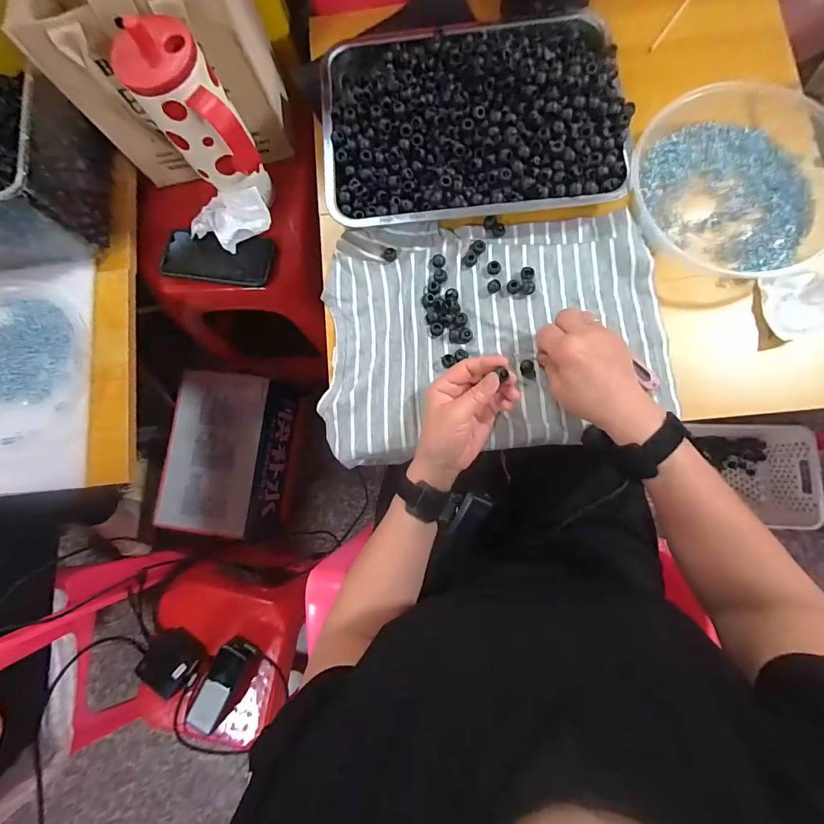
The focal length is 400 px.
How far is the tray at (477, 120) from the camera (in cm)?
47.1
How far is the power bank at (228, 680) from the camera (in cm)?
65.2
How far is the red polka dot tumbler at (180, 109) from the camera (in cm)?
47.7
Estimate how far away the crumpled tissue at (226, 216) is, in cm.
56.9
